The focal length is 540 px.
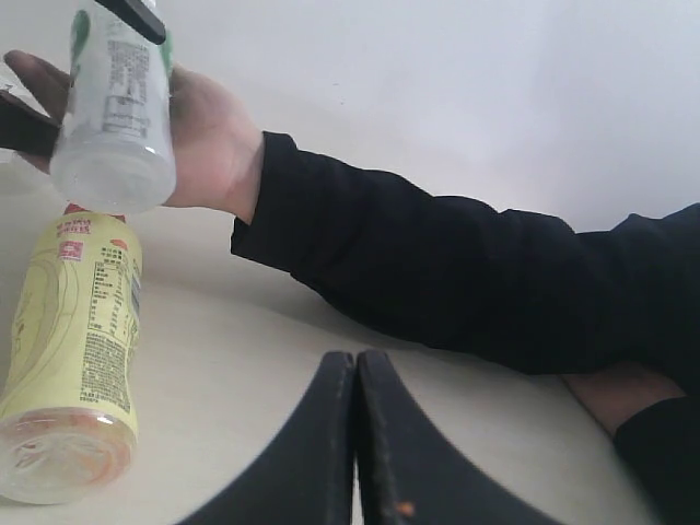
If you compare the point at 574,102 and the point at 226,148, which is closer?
the point at 226,148

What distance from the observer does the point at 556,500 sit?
36.9 cm

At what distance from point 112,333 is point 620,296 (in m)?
0.348

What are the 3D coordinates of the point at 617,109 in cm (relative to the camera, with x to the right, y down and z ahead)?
(32.1, -15.7, 65.0)

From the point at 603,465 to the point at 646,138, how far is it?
43.0 cm

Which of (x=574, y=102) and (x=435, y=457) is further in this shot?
(x=574, y=102)

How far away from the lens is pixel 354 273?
0.376m

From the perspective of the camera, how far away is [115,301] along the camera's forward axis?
29.4 centimetres

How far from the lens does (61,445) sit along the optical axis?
0.234 metres

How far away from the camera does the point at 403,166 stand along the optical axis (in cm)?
68.8

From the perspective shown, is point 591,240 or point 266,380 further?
point 591,240

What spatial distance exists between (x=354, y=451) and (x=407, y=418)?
0.075 feet

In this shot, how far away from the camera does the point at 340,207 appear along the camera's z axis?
14.04 inches

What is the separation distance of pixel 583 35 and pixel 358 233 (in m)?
0.409

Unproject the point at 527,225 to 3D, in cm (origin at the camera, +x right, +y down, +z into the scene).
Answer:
(13.6, -1.2, 41.0)

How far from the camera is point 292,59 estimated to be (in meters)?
0.606

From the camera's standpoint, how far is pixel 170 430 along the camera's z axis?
0.308m
